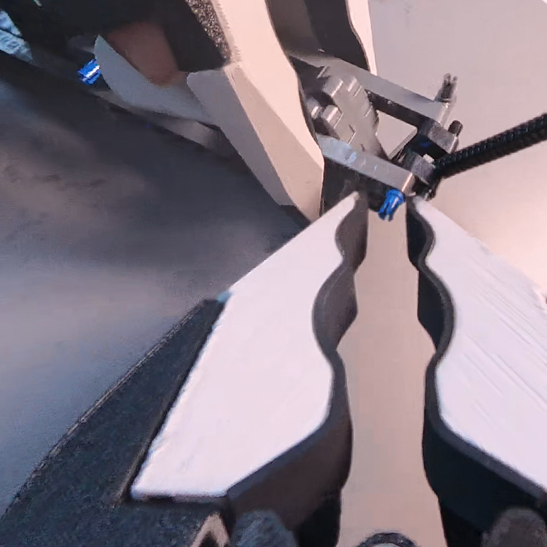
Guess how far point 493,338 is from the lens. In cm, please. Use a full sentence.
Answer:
The distance between the lens and point 493,338 is 8.1 centimetres.
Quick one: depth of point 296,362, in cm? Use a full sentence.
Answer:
Point 296,362 appears at a camera distance of 8.4 centimetres.
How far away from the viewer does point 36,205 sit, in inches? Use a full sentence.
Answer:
Relative to the camera, point 36,205 sits at a depth of 7.8 inches.
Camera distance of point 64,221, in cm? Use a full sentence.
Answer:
Point 64,221 sits 19.6 centimetres from the camera.
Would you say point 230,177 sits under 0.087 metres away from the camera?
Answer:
No
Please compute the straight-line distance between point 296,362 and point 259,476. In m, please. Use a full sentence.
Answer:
Taking depth into account, point 296,362 and point 259,476 are 0.020 metres apart.
